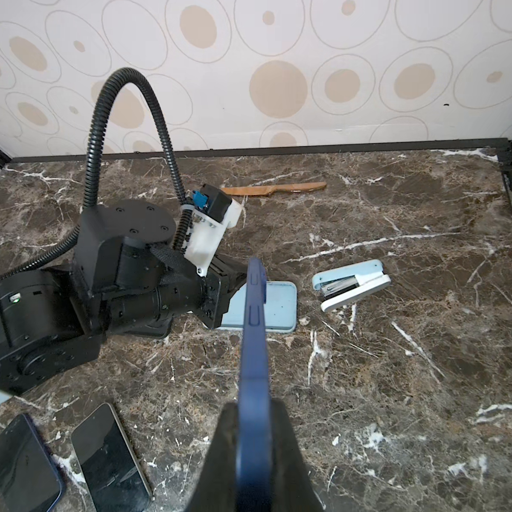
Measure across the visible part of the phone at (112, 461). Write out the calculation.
Real size ≈ 7.6 cm
Opposite edges: (83, 475), (133, 452)
Size in the image = sqrt((133 - 83)^2 + (475 - 452)^2) = 55 px
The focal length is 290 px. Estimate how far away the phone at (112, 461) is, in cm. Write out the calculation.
Distance = focal length * real size / size in the image = 290 * 7.6 / 55 = 40.1 cm
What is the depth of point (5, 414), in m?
0.466
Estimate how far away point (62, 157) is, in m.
0.734
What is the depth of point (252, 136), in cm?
60.5
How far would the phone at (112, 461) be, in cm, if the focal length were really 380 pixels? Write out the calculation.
Distance = focal length * real size / size in the image = 380 * 7.6 / 55 = 52.5 cm
